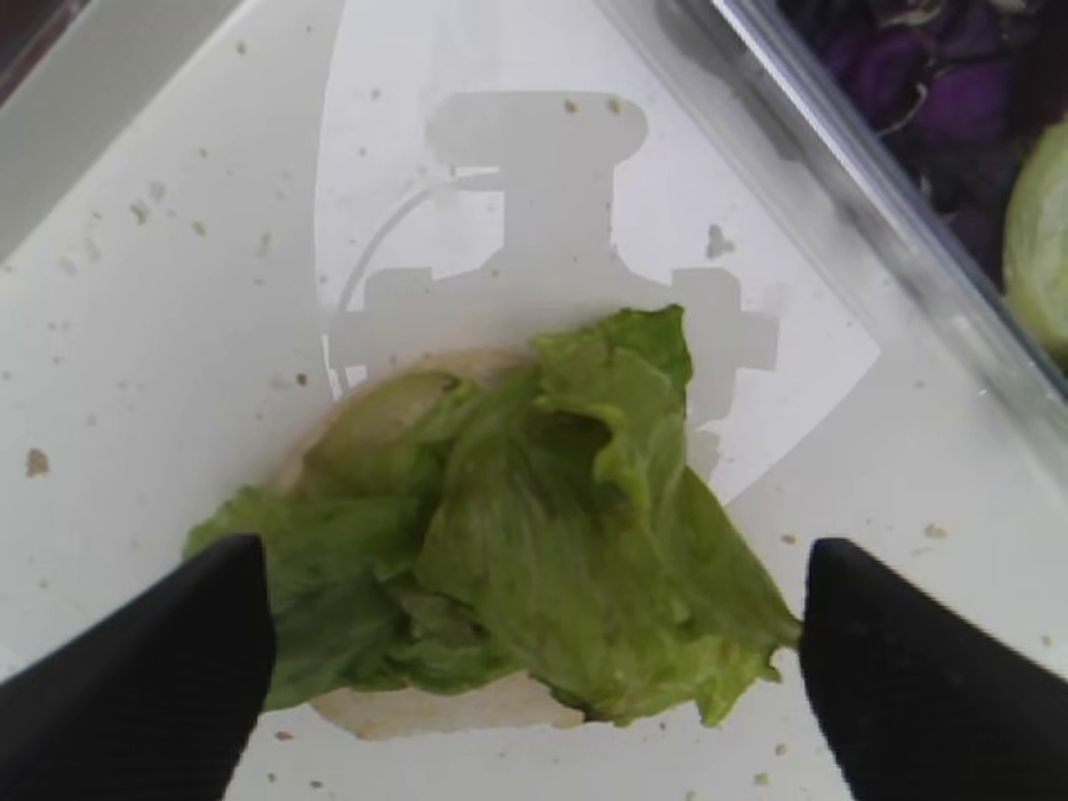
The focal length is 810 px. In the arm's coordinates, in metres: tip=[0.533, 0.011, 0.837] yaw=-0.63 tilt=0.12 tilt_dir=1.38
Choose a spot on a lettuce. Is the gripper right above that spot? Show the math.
Lettuce: at (534, 519)
Going straight down, the gripper lands at: (542, 542)
Error right in the picture ≈ -0.001 m
Error up in the picture ≈ 0.003 m
Picture right, in the arm's axes = (cos(yaw), sin(yaw)) = (cos(-0.63), sin(-0.63)) = (0.808, -0.589)
Picture up, in the arm's axes = (-sin(yaw), cos(yaw)) = (0.589, 0.808)
Move = error right × picture right + error up × picture up = -0.001 × (0.808, -0.589) + 0.003 × (0.589, 0.808) = (0.001, 0.003) m
Target = tip + move = (0.533, 0.011) + (0.001, 0.003) = (0.534, 0.014) m
Distance to move = √(0.001² + 0.003²) = 0.003 m
Lined up (within 0.02 m)? 0.003 < 0.02, so yes
